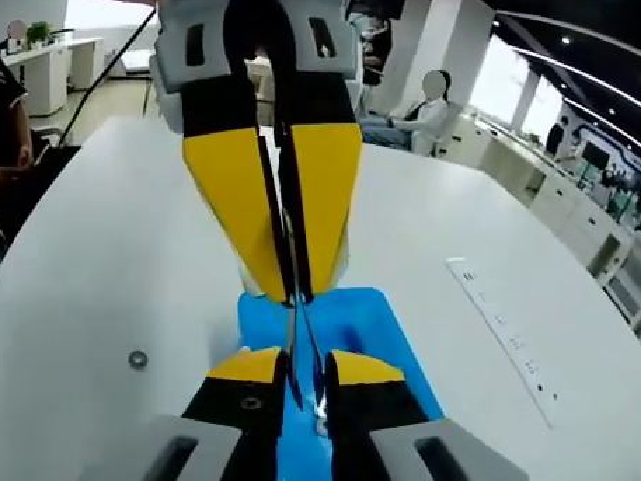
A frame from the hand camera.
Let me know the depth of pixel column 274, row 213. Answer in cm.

Its depth is about 7.9 cm.

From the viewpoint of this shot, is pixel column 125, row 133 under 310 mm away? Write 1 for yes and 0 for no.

0

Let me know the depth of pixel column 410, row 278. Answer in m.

Its depth is about 0.363 m.

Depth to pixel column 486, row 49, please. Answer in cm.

Its depth is about 321.2 cm.

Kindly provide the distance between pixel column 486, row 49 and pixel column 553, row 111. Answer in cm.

Roughly 235.2 cm in a straight line.

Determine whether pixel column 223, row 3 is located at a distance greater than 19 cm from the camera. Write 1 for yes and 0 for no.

0

